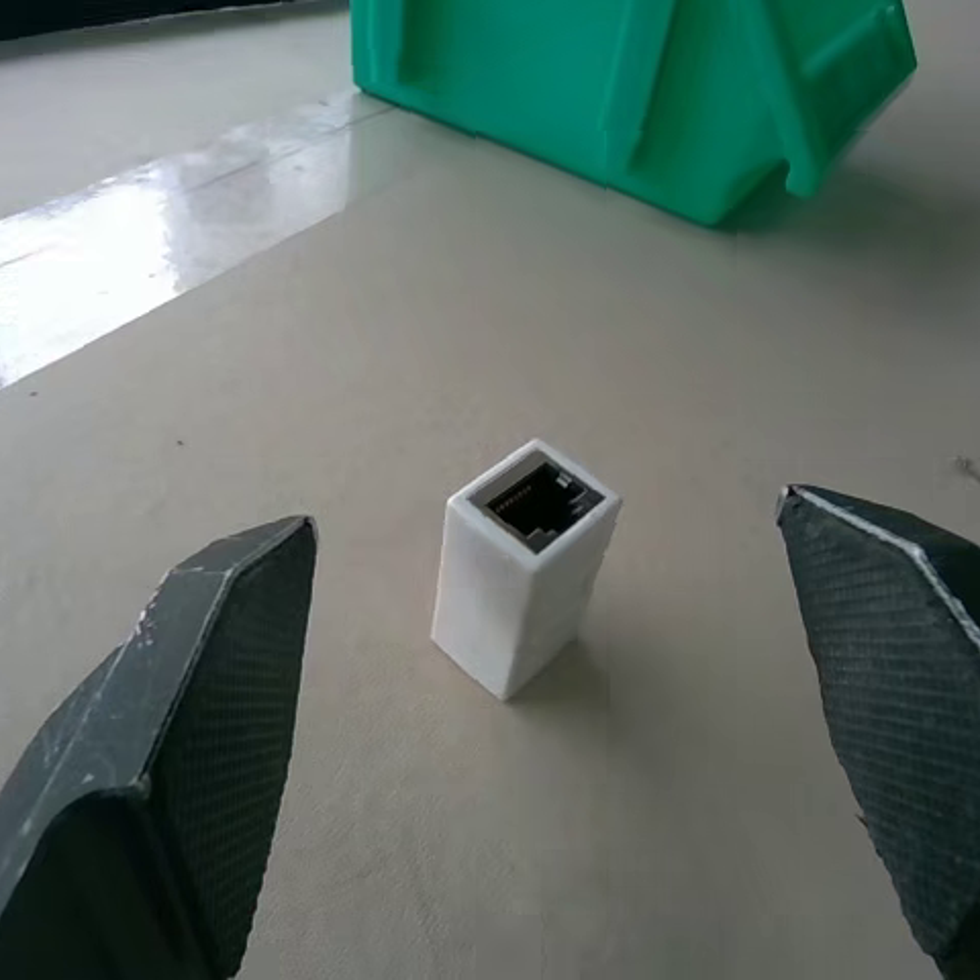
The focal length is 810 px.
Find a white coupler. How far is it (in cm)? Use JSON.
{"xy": [521, 562], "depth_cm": 10.7}
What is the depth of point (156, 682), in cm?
6.5
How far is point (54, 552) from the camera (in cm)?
14.1
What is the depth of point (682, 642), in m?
0.14
